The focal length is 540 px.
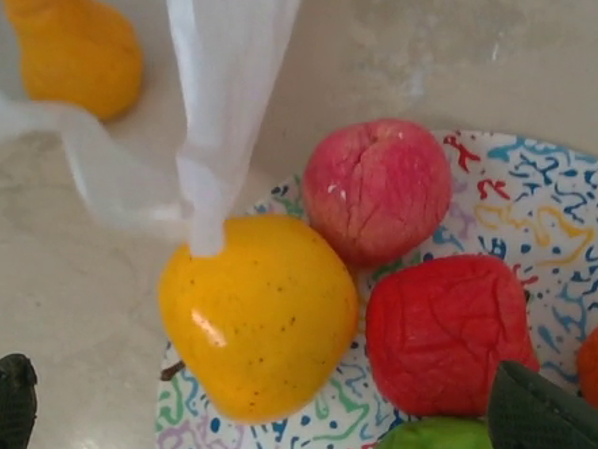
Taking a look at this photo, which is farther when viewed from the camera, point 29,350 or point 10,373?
point 29,350

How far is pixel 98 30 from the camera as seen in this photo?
26.3cm

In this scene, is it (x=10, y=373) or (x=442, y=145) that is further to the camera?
(x=442, y=145)

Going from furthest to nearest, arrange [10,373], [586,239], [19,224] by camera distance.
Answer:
[19,224]
[586,239]
[10,373]

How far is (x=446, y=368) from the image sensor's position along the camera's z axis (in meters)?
0.18

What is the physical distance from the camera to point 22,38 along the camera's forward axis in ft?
0.82

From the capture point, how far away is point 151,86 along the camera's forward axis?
308 millimetres

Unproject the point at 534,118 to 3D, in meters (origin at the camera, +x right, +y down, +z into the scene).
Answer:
(0.113, -0.051, 0.263)

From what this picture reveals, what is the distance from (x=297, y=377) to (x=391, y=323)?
38 mm

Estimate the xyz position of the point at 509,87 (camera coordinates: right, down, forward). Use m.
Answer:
(0.103, -0.068, 0.269)

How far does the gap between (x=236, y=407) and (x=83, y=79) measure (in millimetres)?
182

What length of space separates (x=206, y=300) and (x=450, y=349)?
0.08 metres

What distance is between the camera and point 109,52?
26.9 cm

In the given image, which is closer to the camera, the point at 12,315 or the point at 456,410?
the point at 456,410

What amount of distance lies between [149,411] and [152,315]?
4.6 cm

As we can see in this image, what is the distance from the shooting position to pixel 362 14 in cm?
29.7

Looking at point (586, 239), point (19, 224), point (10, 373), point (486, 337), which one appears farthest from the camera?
point (19, 224)

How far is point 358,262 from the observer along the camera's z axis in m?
0.23

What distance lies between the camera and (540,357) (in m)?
0.23

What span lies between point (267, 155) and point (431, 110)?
0.09 metres

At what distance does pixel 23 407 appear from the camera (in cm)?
8.8

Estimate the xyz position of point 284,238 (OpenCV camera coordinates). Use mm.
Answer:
(-6, 5, 198)

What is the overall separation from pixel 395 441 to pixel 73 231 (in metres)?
0.20
